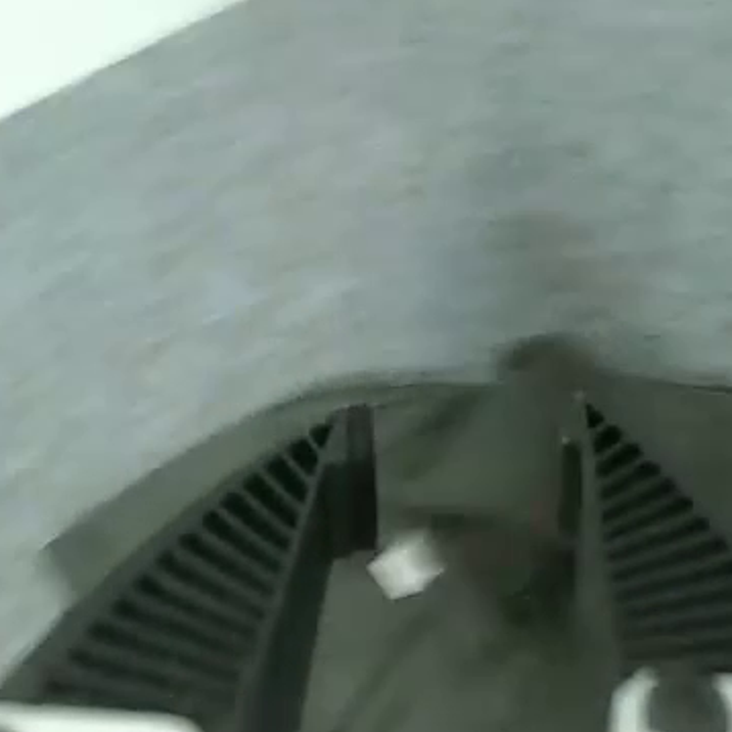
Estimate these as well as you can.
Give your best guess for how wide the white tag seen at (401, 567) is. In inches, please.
I'd put it at 0.9 in.
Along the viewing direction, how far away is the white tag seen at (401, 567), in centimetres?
Estimated at 33.6 cm.
